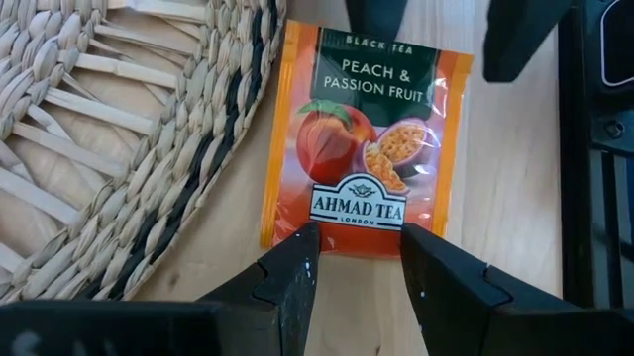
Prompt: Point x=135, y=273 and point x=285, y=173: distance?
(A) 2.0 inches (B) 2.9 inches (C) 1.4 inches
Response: A

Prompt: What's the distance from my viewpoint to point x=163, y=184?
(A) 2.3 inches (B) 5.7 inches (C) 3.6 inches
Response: C

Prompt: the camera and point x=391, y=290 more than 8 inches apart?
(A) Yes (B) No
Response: B

